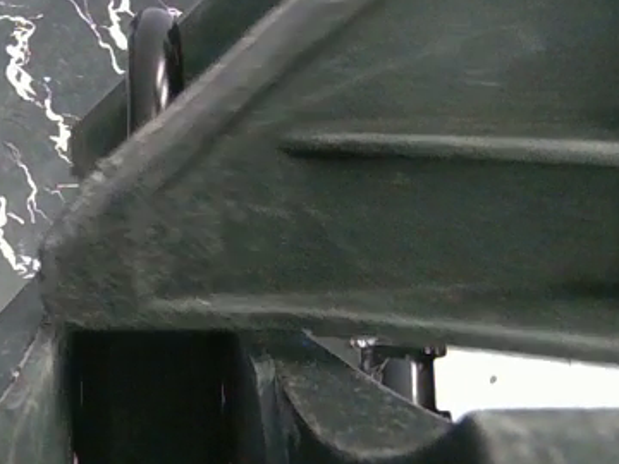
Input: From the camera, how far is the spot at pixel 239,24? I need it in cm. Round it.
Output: 14 centimetres.
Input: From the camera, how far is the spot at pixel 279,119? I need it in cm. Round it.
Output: 9 centimetres.
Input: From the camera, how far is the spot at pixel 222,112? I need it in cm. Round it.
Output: 8 centimetres.
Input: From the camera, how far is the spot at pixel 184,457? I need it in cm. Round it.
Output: 12 centimetres.
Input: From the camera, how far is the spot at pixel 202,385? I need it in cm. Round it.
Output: 12 centimetres.
